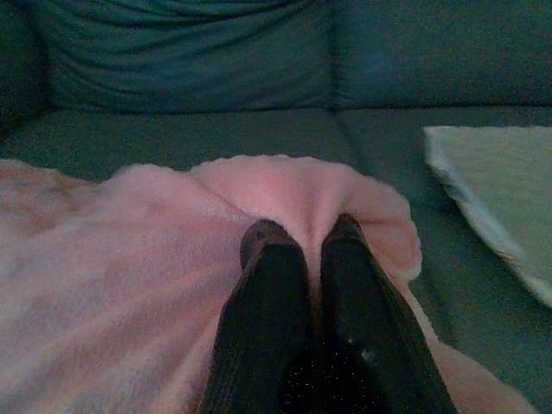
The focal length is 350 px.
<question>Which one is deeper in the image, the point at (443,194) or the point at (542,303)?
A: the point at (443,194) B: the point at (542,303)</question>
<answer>A</answer>
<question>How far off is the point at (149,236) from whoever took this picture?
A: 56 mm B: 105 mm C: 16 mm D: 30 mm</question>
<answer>B</answer>
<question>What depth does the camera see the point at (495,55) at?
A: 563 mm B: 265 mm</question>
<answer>A</answer>
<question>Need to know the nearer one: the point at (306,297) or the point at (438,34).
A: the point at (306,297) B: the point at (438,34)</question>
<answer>A</answer>
